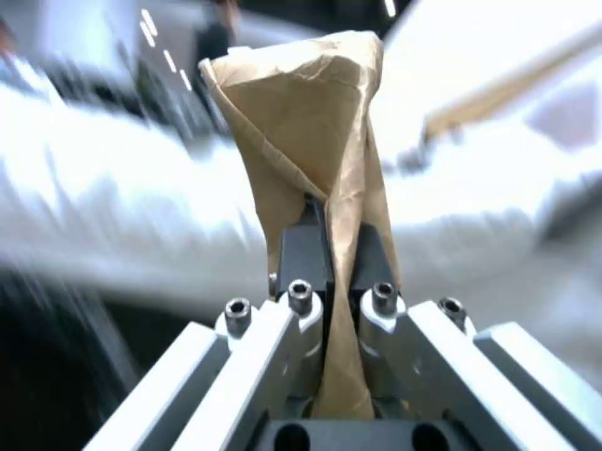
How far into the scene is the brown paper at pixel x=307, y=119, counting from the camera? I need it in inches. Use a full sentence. The brown paper at pixel x=307, y=119 lies at roughly 5.1 inches from the camera.
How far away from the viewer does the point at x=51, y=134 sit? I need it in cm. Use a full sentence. The distance between the lens and the point at x=51, y=134 is 50.3 centimeters.
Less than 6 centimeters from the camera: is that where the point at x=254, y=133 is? no
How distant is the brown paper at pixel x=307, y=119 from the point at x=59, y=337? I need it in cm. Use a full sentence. The vector from the point at x=59, y=337 to the brown paper at pixel x=307, y=119 has a length of 65.4 centimeters.
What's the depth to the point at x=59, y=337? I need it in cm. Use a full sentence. The distance from the camera to the point at x=59, y=337 is 56.3 centimeters.
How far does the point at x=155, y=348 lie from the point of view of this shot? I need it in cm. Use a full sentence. The point at x=155, y=348 is at a depth of 56.8 centimeters.
